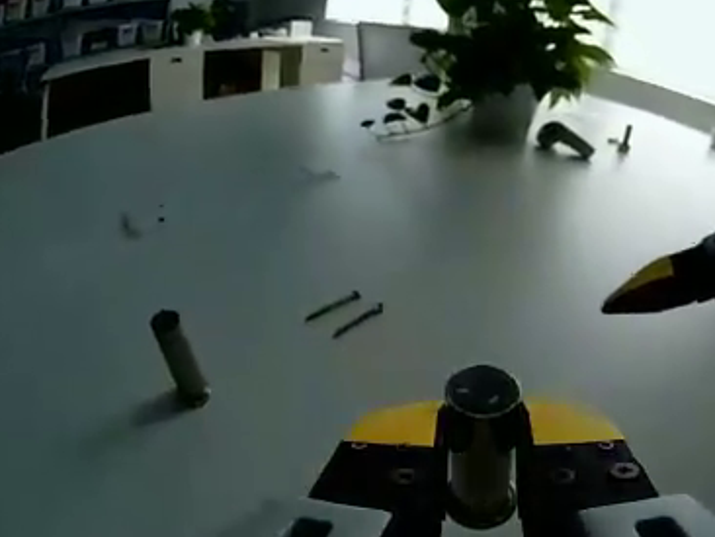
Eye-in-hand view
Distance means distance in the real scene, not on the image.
est. distance the spot at (690, 108) to the spot at (479, 477) ... 237.9 cm
camera distance the spot at (690, 108) minus the spot at (501, 137) ... 75.3 cm
more remote of the spot at (145, 229) and the spot at (274, 418) ... the spot at (145, 229)
the spot at (362, 43) distance to camera ... 146.5 cm
distance the spot at (145, 229) to the spot at (274, 418) ... 29.3 cm
